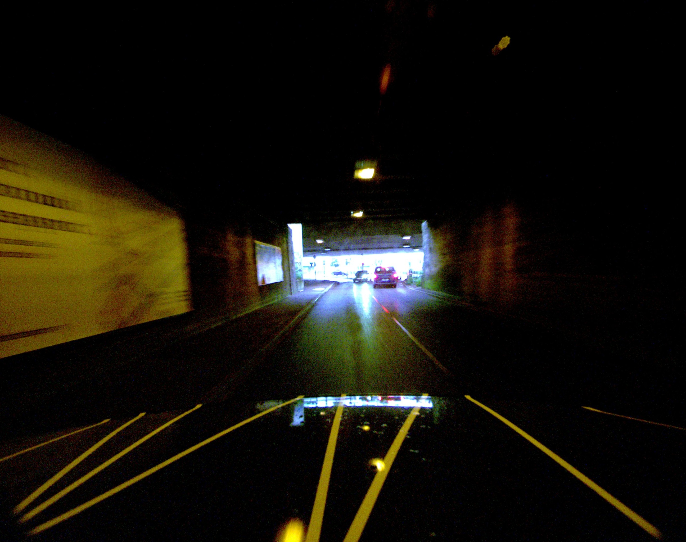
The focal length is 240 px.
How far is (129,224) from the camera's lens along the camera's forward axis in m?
3.97

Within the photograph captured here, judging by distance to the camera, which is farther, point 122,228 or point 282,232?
point 282,232

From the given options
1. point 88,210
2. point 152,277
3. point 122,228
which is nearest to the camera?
point 88,210

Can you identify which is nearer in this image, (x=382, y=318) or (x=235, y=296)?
(x=235, y=296)

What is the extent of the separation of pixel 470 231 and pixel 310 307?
7.41 m

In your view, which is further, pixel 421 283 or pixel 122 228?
pixel 421 283

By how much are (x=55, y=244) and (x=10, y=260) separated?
0.49m

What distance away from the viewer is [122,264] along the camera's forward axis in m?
3.80

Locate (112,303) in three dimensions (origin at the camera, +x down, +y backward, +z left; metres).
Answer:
(0.45, -3.61, 3.47)

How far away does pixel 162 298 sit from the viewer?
4.57 meters

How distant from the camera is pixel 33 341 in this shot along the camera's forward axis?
270 centimetres

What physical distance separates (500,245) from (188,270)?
9.14m

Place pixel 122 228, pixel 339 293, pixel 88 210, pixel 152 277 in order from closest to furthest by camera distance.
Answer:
pixel 88 210, pixel 122 228, pixel 152 277, pixel 339 293

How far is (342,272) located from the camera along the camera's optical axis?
2040 inches

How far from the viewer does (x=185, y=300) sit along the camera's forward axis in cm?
521

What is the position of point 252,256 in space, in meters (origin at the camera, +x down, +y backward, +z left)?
(-0.65, -9.19, 3.52)

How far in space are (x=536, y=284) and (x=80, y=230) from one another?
30.6 feet

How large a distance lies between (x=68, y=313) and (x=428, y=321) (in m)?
7.78

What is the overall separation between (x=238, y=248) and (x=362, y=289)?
45.2ft

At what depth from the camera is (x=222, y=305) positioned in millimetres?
6767

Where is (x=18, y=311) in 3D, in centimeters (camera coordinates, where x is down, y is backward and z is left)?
(40, -259, 350)

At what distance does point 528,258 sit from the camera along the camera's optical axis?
22.1 feet

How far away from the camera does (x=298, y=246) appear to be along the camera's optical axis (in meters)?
19.1
